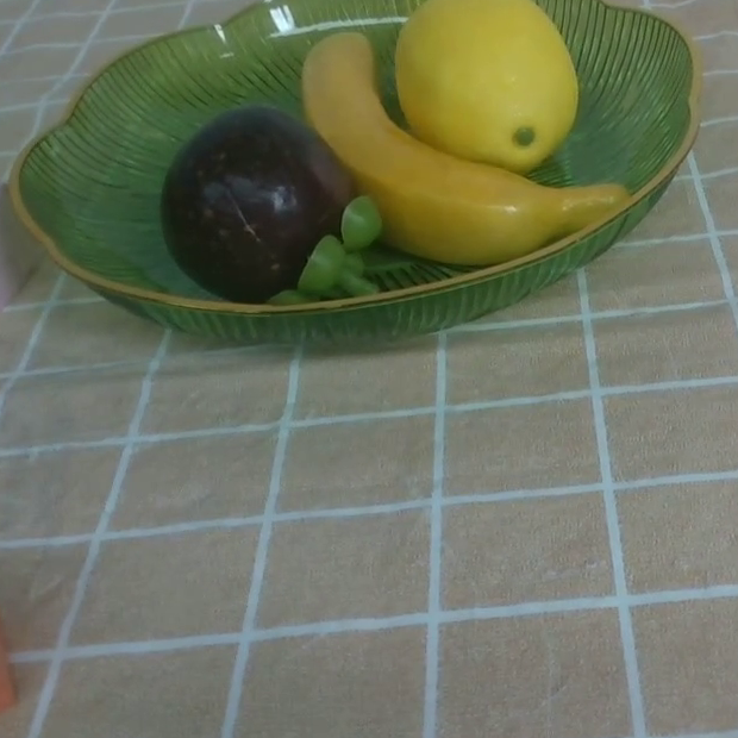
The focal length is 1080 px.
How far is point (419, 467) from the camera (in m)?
0.31
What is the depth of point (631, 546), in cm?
28.3
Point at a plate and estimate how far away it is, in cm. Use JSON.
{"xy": [86, 180], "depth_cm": 41.8}
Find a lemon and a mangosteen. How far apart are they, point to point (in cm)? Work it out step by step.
Lemon: pixel (486, 73), depth ≈ 36.6 cm
Mangosteen: pixel (248, 200), depth ≈ 33.5 cm
Gap across the image ≈ 8.8 cm
Depth gap = 36.6 − 33.5 = 3.1 cm
Total distance = √(gap across the image² + depth gap²) = √(8.8² + 3.1²) = 9.3 cm
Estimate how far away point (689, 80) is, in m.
0.38
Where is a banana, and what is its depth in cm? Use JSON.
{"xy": [430, 180], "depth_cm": 36.3}
